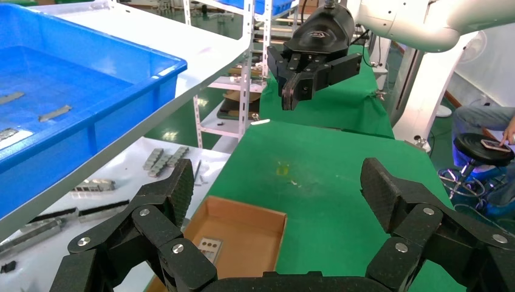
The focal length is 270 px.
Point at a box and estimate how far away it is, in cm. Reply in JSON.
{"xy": [243, 233], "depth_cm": 56.1}
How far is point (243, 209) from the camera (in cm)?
56.5
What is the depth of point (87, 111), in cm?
27.9
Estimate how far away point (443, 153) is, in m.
2.460
